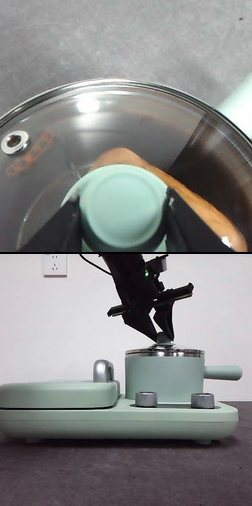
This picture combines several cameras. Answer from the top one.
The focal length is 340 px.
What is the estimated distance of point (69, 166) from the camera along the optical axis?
0.558ft

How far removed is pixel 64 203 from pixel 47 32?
29.7 cm

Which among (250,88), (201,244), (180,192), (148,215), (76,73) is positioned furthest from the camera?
(76,73)

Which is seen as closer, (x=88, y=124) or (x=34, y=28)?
(x=88, y=124)

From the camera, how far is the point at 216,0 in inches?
16.54

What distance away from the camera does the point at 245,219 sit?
0.532 feet

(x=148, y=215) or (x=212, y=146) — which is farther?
(x=212, y=146)

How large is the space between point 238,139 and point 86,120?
0.077m

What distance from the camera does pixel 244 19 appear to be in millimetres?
409

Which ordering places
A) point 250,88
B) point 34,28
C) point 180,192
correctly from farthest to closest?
point 34,28
point 250,88
point 180,192

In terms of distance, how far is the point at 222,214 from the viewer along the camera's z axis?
6.52 inches

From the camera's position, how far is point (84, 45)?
37.6cm

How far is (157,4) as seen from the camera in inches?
16.19

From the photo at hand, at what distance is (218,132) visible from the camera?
0.570 feet

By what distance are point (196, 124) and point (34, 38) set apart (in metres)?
0.262

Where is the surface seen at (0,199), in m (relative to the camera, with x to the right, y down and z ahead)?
(-0.057, 0.034, 0.158)

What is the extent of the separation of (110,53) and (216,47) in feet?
0.392

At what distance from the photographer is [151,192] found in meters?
0.114

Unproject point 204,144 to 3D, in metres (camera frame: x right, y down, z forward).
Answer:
(0.040, 0.009, 0.174)

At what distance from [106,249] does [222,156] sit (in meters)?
0.089

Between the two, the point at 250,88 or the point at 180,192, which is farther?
the point at 250,88

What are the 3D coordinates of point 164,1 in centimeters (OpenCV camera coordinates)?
(4.7, -15.0, 41.4)
